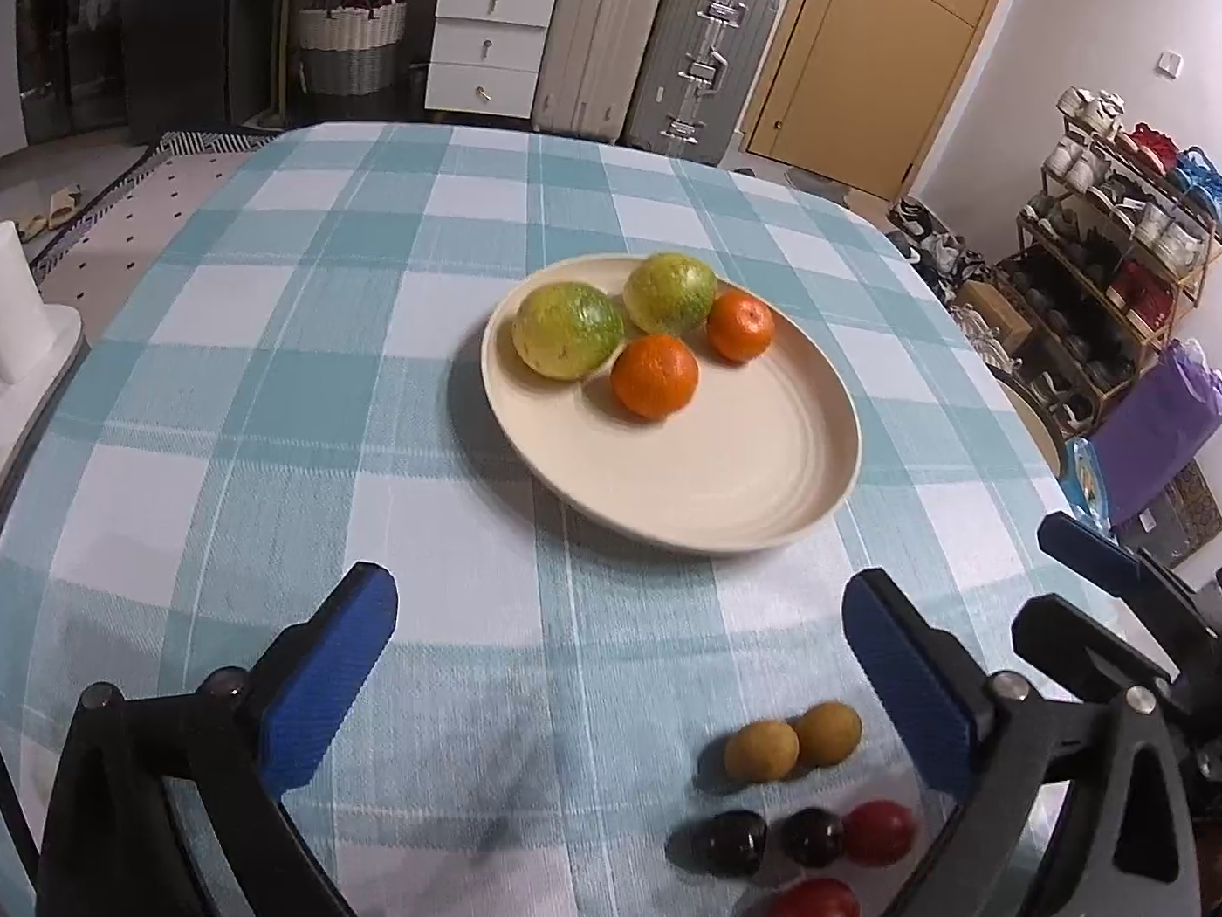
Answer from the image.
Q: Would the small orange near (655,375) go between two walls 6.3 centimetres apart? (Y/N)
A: Y
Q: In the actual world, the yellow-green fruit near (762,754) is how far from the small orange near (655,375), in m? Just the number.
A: 0.165
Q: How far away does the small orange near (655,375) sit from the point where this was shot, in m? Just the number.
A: 0.244
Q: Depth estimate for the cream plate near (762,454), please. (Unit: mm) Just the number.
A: 270
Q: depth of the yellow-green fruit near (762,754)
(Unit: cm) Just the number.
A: 15.0
